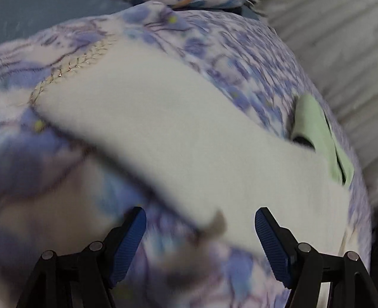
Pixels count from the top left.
> I'd like the distance from the camera to the spot at (179, 256).
115 millimeters
> Relative to the camera, is the spot at (280, 146) farther off than the spot at (296, 31)? Answer yes or no.
no
> Give me the direct distance from the spot at (125, 236) to the spot at (329, 113).
1307 millimeters
> Work out which of the spot at (300, 233) and the spot at (329, 113) is closer to the camera.
the spot at (300, 233)
> So how far away from us is the spot at (259, 54) in this picture?
461 millimeters
> How long would a straight line from the spot at (259, 54) to the spot at (300, 233) be?
492 millimeters
> Along the viewing direction, how far away is the spot at (125, 236)?
81 millimeters
